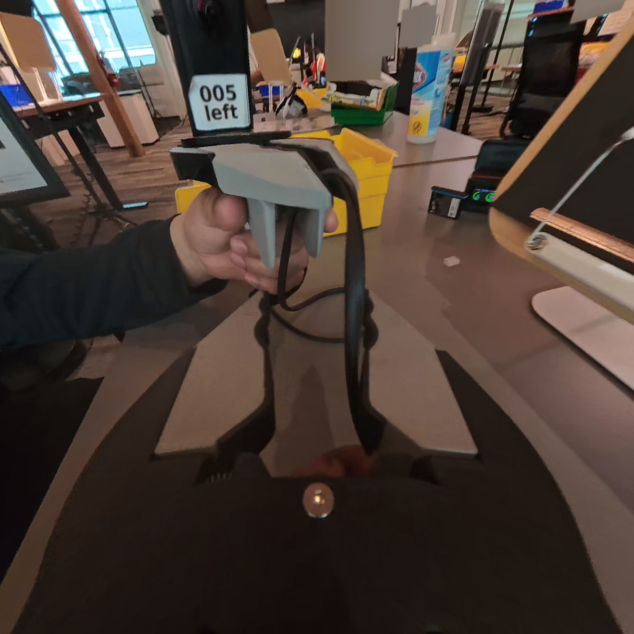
Operator: I'm trying to figure out if pixel (169, 440) or pixel (27, 240) is closer to the camera. Which?
A. pixel (169, 440) B. pixel (27, 240)
Robot: A
Operator: Tell me the distance from the camera to pixel (96, 0).
A. 4.423 meters B. 7.844 meters
Robot: A
Operator: Need to know if pixel (384, 282) is further from the camera than pixel (433, 105).
A. Yes B. No
Robot: B
Operator: Pick the farther one: pixel (290, 25) or pixel (520, 93).
A. pixel (520, 93) B. pixel (290, 25)
Robot: B
Operator: Tell me how far it is between pixel (169, 440) and pixel (290, 25).
A. 18.067 meters B. 28.985 meters C. 7.019 meters D. 11.261 meters
Robot: C
